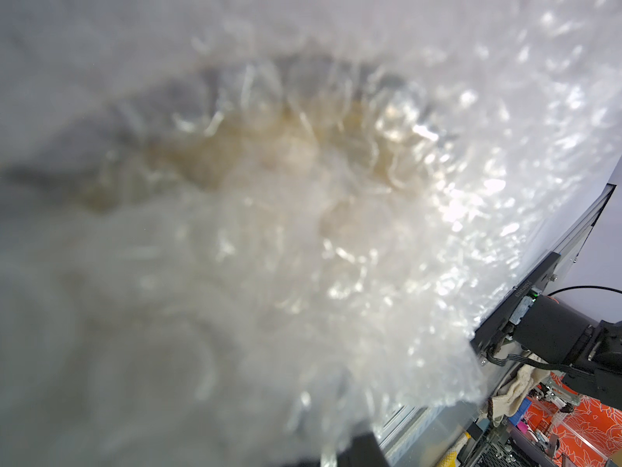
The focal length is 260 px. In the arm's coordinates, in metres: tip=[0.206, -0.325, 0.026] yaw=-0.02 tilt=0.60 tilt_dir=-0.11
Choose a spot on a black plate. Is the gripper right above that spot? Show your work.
Black plate: at (523, 289)
Where the gripper would land: (306, 338)
Error right in the picture ≈ 0.285 m
Error up in the picture ≈ -0.120 m, ignoring height (the point only appears above the landing spot because of the viewpoint)
Picture right, in the arm's axes = (cos(yaw), sin(yaw)) = (cos(-0.02), sin(-0.02)) = (1.000, -0.020)
Picture up, in the arm's axes = (-sin(yaw), cos(yaw)) = (0.020, 1.000)
Move = error right × picture right + error up × picture up = 0.285 × (1.000, -0.020) + (-0.120) × (0.020, 1.000) = (0.283, -0.126) m
Target = tip + move = (0.206, -0.325) + (0.283, -0.126) = (0.489, -0.451) m
Length of the move = √(0.283² + (-0.126)²) = 0.310 m
Lined up (within 0.02 m)? 0.310 ≥ 0.02, so no
